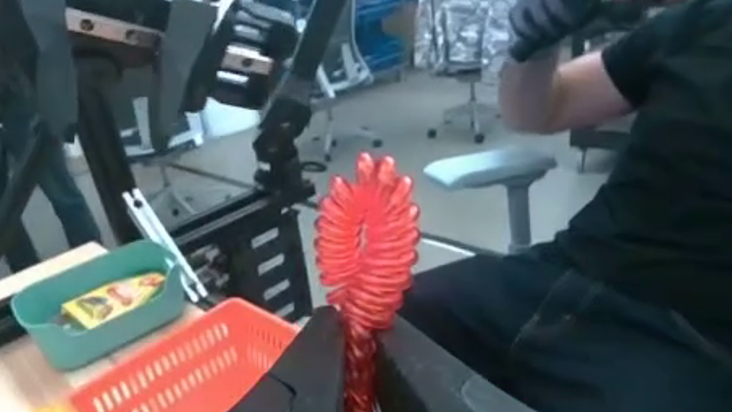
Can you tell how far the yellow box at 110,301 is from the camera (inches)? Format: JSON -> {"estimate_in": 19.7}
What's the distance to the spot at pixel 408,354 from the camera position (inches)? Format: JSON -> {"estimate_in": 3.2}
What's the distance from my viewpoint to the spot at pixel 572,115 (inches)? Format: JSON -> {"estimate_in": 28.8}
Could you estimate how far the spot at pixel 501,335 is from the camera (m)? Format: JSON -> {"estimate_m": 0.714}
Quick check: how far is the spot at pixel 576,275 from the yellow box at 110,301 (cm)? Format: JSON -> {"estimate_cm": 59.0}
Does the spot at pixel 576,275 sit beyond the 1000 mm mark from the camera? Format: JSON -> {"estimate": false}
